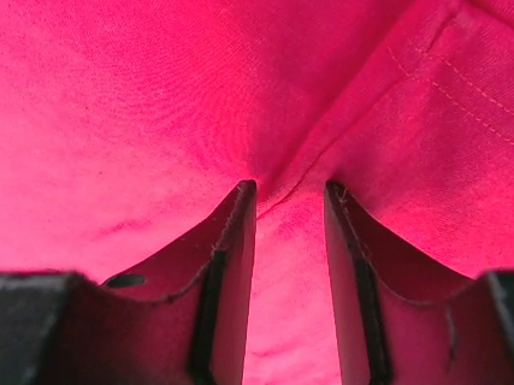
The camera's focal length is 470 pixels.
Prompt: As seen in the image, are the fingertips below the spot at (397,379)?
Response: No.

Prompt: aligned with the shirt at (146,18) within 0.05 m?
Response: No.

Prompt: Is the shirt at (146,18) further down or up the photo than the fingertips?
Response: Up.

